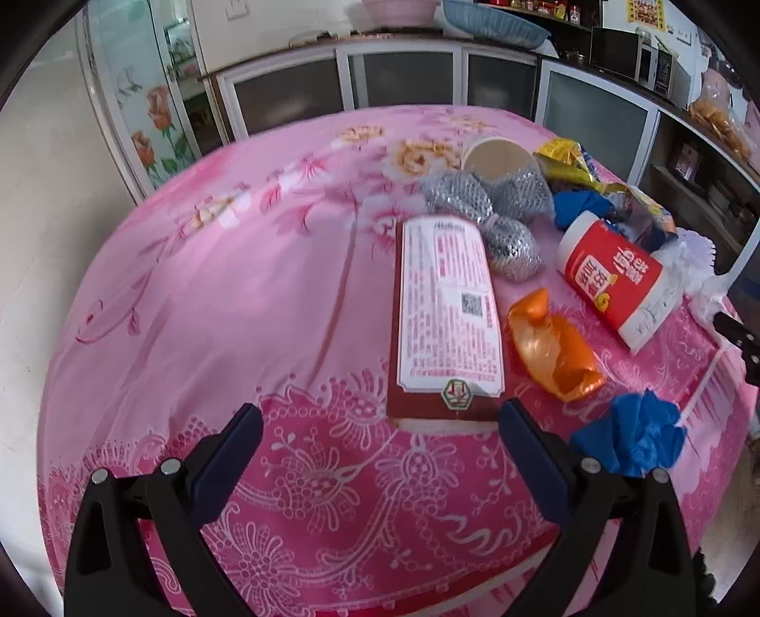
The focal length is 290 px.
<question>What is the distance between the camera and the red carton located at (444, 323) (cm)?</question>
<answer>12.8 cm</answer>
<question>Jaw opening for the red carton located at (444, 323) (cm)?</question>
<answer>5.2 cm</answer>
